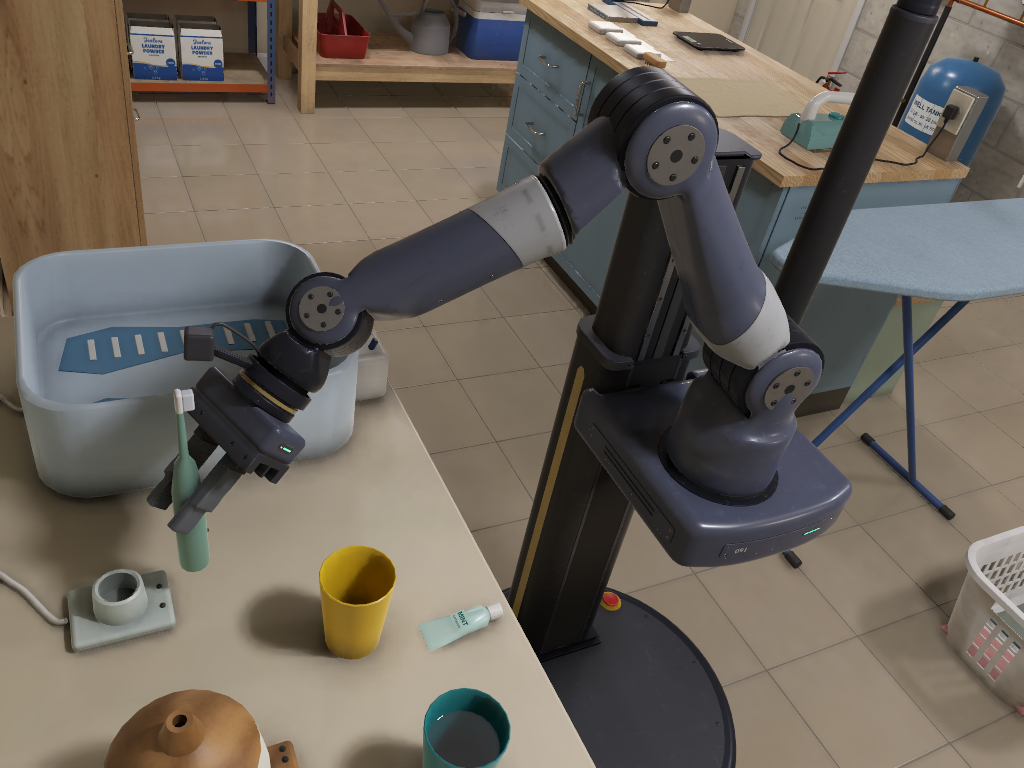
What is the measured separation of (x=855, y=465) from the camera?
2.685 metres

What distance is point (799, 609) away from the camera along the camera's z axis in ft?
7.108

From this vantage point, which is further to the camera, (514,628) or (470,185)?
(470,185)

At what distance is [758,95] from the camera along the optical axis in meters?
2.571

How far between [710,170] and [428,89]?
429.5cm

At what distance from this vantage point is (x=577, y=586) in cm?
151.0

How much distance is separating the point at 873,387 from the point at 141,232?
220.0cm

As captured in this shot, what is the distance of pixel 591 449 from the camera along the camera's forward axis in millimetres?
1202

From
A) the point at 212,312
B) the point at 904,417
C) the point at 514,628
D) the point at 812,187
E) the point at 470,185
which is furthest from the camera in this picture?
the point at 470,185

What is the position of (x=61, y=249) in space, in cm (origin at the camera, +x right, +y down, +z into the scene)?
(-134.9, -40.3, 251.5)

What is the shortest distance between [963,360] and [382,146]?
8.917 ft

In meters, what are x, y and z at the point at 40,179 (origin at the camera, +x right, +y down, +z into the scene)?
(-1.330, -0.577, 2.369)

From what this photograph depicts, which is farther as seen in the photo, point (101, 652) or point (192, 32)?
point (192, 32)

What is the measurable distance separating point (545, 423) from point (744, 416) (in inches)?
62.54

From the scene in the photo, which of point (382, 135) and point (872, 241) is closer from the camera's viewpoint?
point (872, 241)

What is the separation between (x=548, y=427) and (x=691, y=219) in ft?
5.926

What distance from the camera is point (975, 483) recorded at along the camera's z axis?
2717 millimetres

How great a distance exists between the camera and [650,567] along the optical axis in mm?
2193

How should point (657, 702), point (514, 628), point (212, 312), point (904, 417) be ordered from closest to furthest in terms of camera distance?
point (514, 628), point (212, 312), point (657, 702), point (904, 417)

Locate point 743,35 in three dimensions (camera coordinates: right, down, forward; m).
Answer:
(1.520, -2.288, 5.514)

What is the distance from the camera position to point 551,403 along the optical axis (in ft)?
8.759

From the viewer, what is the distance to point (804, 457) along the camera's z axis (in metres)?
1.158

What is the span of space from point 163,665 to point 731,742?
1.129 metres
